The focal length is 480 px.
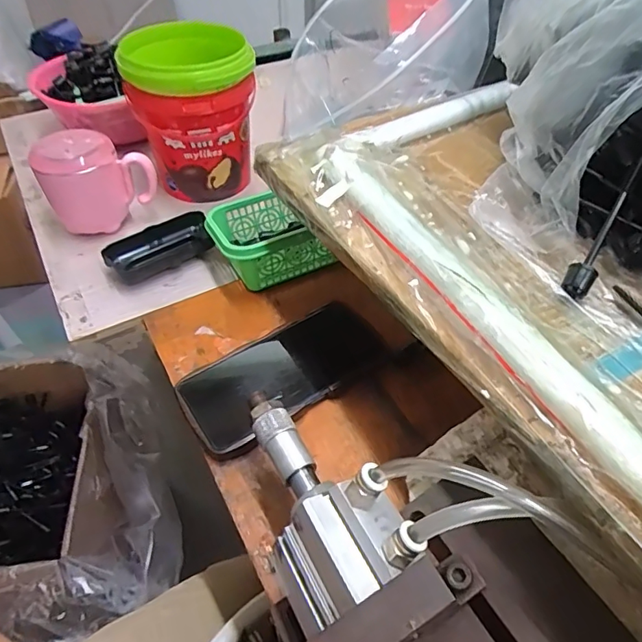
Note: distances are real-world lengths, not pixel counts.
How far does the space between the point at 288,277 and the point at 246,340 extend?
0.277 ft

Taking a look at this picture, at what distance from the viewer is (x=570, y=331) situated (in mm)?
254

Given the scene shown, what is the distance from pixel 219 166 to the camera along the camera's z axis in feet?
1.752

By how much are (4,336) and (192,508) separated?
2.109 feet

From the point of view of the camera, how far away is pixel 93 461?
2.129ft

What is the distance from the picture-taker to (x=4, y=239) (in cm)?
139.2

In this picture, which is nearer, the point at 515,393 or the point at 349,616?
the point at 349,616

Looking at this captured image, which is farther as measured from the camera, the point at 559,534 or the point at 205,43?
the point at 205,43

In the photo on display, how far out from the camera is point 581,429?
200 mm

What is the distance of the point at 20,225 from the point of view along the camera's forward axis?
139.1 cm

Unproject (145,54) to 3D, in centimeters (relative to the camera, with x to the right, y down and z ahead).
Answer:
(-19.0, -28.9, 52.4)

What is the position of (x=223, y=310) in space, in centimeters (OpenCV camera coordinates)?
(-9.0, -0.9, 44.7)

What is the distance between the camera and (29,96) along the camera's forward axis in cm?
99.2

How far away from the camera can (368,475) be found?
0.755ft

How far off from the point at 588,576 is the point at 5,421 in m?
0.803

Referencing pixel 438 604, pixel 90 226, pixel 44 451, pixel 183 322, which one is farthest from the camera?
pixel 44 451

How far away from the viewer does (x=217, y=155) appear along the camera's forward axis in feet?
1.721

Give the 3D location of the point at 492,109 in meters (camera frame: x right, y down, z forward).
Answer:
(0.145, -0.179, 0.407)

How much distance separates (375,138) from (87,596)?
587 mm

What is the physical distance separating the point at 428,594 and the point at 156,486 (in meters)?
0.918

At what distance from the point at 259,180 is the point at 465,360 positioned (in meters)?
0.397

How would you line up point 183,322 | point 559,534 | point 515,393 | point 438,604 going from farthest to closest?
1. point 183,322
2. point 559,534
3. point 515,393
4. point 438,604

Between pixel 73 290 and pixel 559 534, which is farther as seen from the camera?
pixel 73 290
